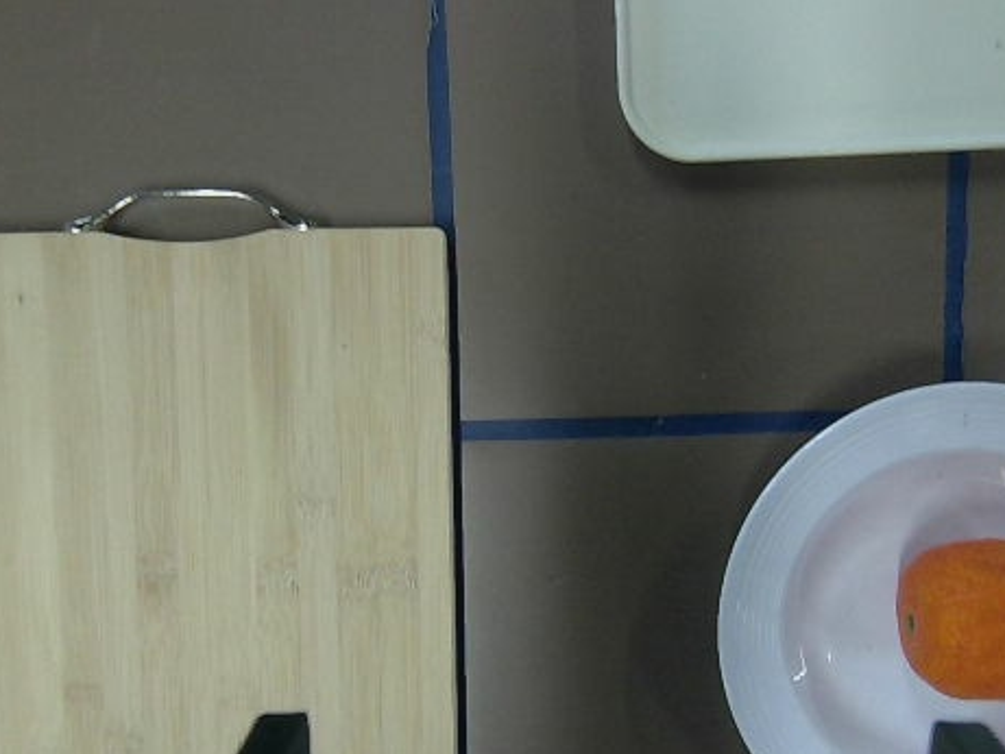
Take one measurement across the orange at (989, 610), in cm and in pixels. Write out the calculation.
True size ≈ 6.8 cm
Edge pixels: (989, 539), (989, 698)
Apparent size = 698 - 539 = 159 px
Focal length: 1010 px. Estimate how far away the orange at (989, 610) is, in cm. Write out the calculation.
Depth = focal length * true size / apparent size = 1010 * 6.8 / 159 = 43.2 cm
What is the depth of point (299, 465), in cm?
47.7
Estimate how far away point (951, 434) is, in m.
0.453
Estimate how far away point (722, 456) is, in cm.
48.5
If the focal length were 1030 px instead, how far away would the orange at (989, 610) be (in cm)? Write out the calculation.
Depth = focal length * true size / apparent size = 1030 * 6.8 / 159 = 44.1 cm
